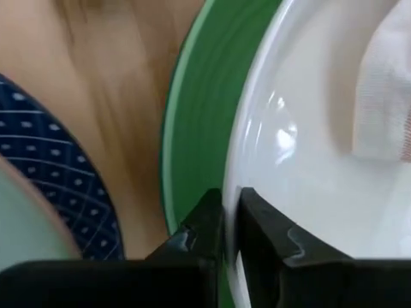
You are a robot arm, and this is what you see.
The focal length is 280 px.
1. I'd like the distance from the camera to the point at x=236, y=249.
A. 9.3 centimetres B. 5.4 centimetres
A
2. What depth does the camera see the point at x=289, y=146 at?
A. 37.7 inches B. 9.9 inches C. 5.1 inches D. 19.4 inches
C
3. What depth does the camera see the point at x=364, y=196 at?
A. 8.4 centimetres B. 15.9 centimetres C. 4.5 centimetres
B
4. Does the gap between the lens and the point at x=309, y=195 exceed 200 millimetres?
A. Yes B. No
B
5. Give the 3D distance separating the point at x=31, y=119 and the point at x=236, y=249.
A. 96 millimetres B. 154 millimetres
A
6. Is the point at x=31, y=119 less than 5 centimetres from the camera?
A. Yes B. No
B
